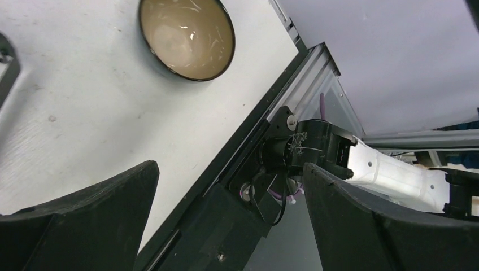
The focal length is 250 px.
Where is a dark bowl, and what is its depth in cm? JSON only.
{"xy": [187, 29], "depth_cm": 32.9}
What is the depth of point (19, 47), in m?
0.241
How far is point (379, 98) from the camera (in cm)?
57.8
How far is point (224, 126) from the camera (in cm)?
38.7
